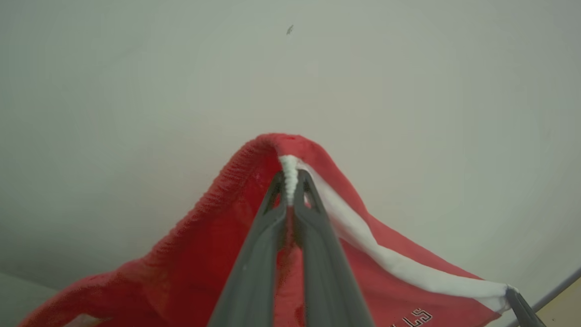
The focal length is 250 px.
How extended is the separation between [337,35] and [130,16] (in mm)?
213

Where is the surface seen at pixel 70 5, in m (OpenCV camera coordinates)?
(-0.175, -0.126, 0.182)

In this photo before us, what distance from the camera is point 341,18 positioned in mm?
285

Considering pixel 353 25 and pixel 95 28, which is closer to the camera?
pixel 95 28

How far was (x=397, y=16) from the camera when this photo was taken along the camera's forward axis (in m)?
0.30

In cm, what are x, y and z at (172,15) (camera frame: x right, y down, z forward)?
(-10.2, -12.9, 20.9)

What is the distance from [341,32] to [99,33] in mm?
245

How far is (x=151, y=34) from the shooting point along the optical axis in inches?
8.53

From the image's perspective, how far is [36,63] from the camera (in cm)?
19.6

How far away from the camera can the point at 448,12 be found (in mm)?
312

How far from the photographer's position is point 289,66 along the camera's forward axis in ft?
0.95

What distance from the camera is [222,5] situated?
0.22 meters

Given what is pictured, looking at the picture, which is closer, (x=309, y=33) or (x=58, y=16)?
(x=58, y=16)

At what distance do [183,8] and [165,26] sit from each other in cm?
2.3

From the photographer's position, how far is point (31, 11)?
0.17 meters

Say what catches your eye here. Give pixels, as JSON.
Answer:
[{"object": "garment", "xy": [206, 261]}]
